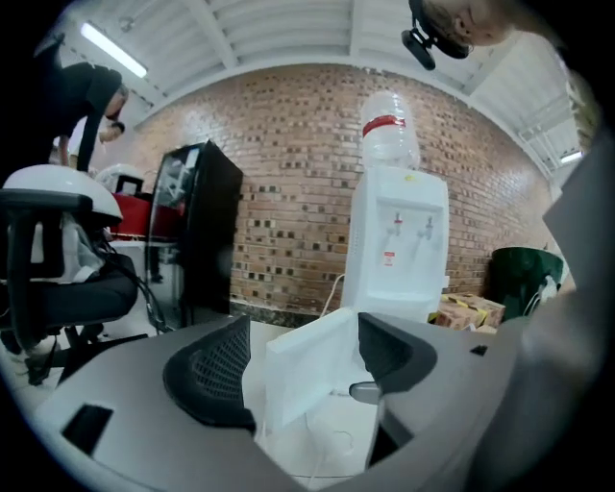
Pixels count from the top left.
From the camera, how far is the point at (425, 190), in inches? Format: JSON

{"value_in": 14.4}

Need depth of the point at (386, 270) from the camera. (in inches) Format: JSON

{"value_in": 16.3}

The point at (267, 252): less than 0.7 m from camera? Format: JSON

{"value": false}

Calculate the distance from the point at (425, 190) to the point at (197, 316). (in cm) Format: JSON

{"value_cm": 111.6}

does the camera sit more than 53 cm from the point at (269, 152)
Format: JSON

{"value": true}

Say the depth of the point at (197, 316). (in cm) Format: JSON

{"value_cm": 60.7}

